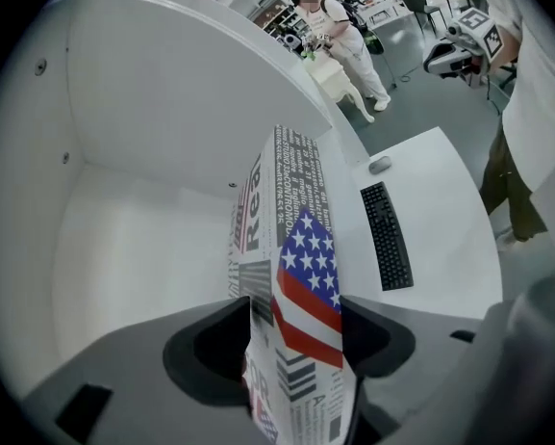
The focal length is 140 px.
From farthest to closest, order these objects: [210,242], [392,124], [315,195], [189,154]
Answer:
[392,124] → [210,242] → [189,154] → [315,195]

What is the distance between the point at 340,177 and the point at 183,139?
0.19m

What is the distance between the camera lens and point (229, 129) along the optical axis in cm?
14.8

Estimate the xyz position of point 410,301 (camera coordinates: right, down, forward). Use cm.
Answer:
(47.7, 28.9, 36.0)

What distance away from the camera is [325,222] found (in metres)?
0.11

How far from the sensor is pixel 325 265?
0.313ft

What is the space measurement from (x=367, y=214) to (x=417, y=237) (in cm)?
21.8

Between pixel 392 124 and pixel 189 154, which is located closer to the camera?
pixel 189 154

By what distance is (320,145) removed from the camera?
15.9 cm

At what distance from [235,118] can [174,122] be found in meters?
0.07

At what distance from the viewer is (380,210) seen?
0.50 meters

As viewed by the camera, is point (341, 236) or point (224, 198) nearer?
point (341, 236)

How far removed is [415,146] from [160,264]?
893 mm

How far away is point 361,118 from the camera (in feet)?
4.51

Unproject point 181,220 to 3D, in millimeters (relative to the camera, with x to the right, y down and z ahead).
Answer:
(-159, -5, 220)

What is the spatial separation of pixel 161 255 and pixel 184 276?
4.7cm

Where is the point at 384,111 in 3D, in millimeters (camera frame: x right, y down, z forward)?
(1191, -1307, 1179)

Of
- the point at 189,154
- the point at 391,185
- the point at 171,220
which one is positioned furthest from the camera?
the point at 391,185

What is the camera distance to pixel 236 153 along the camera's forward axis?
183mm

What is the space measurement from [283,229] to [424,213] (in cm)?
61.3

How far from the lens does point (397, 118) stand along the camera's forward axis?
1.06 metres

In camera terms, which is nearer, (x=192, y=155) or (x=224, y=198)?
(x=192, y=155)

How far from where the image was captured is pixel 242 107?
0.12m
